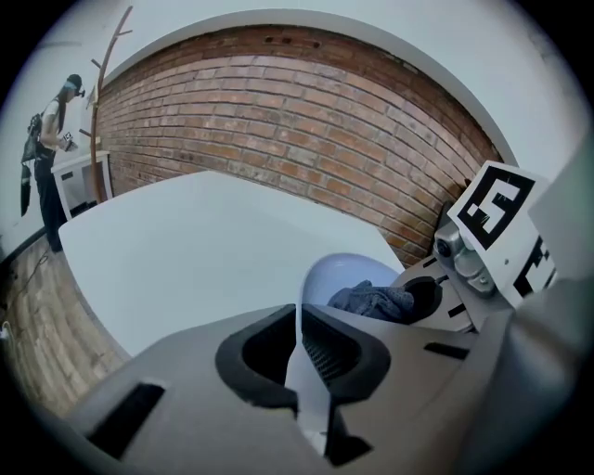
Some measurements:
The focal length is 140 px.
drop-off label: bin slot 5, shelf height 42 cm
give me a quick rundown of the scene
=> A gripper is in the foreground over a white table, with a bluish round item and a dark crumpled cloth just beyond it. A second gripper with black-and-white markers is on the right. Behind the table is a brick wall, and a person in a cap stands at the far left near a wooden stand.
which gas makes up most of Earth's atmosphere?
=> Nitrogen
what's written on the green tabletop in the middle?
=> The tabletop is white, with no visible writing.
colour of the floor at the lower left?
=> Brownish wood tone
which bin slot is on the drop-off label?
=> The label gives bin slot 5.
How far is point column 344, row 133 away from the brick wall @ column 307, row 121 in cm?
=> Approx. 14.5 cm.
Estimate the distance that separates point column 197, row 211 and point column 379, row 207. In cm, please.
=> Approx. 64.6 cm.
